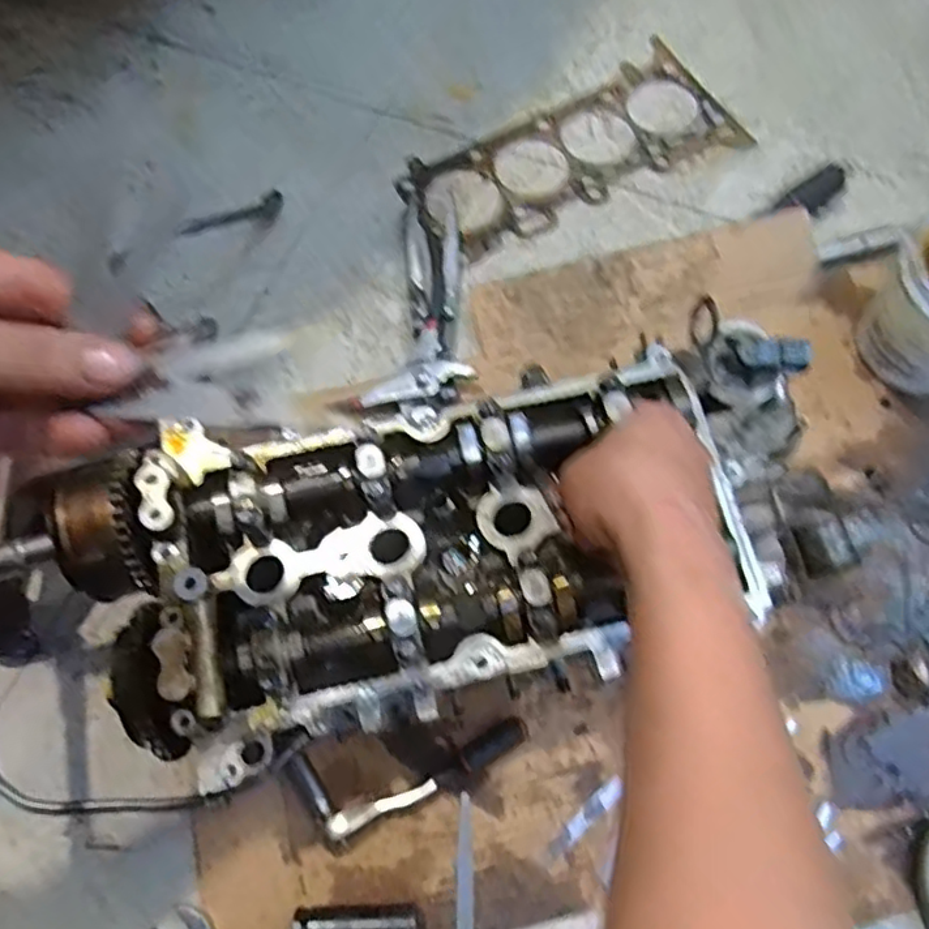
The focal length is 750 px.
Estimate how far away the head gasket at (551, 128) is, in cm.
72.1
